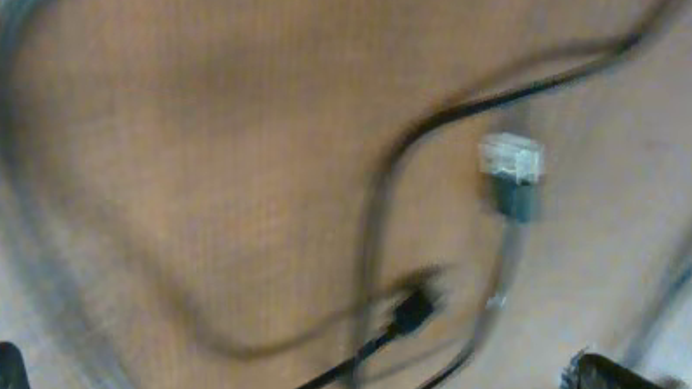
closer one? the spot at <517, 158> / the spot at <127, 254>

The spot at <127, 254>.

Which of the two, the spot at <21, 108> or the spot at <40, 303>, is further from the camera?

The spot at <40, 303>.

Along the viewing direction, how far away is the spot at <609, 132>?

Around 7.7 inches.

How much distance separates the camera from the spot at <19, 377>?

Around 3.5 inches.

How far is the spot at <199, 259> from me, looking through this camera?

Around 5.2 inches.

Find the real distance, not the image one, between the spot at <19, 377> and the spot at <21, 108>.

Around 1.8 inches.

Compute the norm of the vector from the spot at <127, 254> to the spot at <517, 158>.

Around 4.5 inches.

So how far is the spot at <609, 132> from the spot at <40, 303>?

Around 7.0 inches.

